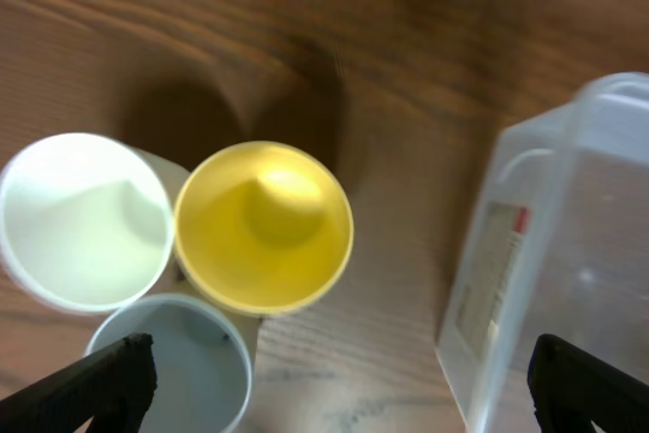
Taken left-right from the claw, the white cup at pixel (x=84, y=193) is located 12.7 cm left.
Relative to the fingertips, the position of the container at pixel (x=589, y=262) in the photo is higher.
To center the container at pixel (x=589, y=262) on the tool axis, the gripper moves 16.9 cm right and 6.7 cm down.
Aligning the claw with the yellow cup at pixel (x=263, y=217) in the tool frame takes 4.6 cm left and 3.3 cm down.
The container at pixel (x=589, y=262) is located 23.6 cm from the end effector's fingertips.
